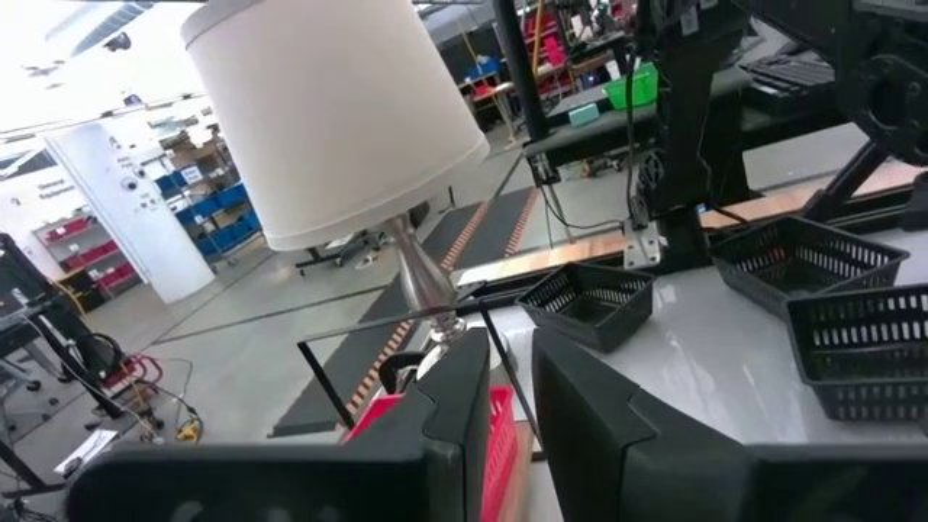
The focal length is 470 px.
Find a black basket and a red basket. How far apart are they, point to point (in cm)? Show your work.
Black basket: pixel (590, 302), depth ≈ 65.5 cm
Red basket: pixel (503, 444), depth ≈ 37.6 cm
Offset across the image ≈ 16.9 cm
Depth offset = 65.5 − 37.6 = 27.9 cm
Distance = √(offset across the image² + depth offset²) = √(16.9² + 27.9²) = 32.6 cm
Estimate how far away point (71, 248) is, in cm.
453.2
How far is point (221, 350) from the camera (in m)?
3.61
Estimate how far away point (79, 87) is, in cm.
410.9
